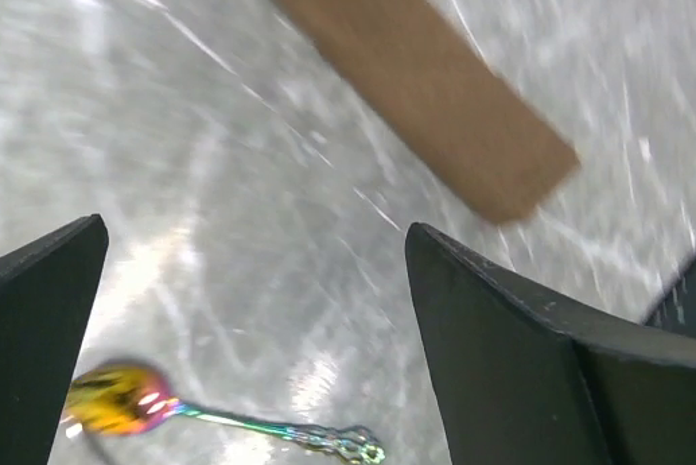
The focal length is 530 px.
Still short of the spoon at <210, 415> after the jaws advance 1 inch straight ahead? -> no
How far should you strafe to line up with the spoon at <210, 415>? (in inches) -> left: 1.4
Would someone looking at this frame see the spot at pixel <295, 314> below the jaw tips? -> yes
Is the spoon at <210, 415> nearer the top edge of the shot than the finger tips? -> no
